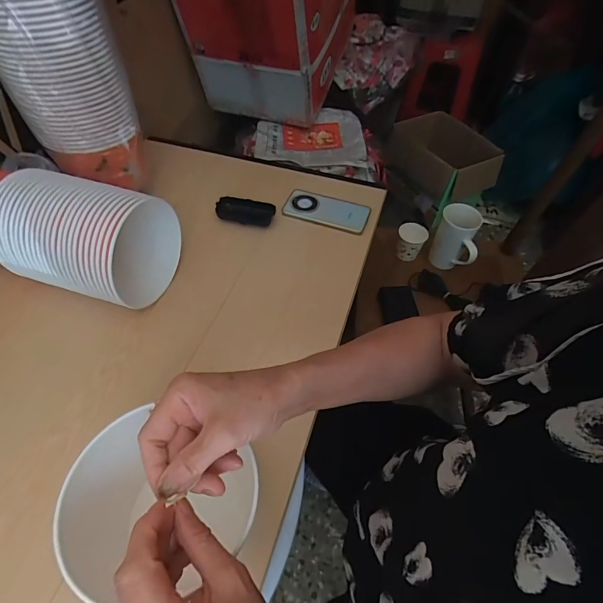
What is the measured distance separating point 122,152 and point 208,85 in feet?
2.24

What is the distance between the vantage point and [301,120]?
1214 mm

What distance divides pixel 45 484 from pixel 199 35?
108.8 centimetres

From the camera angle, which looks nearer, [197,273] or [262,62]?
[197,273]

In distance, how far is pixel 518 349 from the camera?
0.33 meters

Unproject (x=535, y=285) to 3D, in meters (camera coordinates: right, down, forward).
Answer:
(0.219, -0.015, 0.354)

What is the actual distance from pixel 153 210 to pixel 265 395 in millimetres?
380

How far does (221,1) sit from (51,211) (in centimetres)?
72.3

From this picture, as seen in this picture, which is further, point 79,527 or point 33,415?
point 33,415

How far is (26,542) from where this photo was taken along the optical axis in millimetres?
410

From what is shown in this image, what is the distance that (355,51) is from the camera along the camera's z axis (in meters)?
1.40

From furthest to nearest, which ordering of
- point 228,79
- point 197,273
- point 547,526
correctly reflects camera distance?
point 228,79 > point 197,273 > point 547,526

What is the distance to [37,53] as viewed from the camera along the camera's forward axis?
1.639 feet

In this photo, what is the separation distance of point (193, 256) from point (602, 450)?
56.3cm

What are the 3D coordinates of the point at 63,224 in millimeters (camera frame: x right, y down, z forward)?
(-313, -101, 499)

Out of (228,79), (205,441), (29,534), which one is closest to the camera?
(205,441)

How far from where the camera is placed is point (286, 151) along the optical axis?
118.6 cm

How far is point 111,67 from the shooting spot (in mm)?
571

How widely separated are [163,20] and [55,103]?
0.57m

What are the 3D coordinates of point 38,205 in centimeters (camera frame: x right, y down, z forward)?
(-34.3, -12.5, 49.5)

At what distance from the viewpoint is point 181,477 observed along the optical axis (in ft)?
0.89

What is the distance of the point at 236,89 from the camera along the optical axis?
1.15 metres

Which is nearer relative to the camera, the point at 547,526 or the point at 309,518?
the point at 547,526
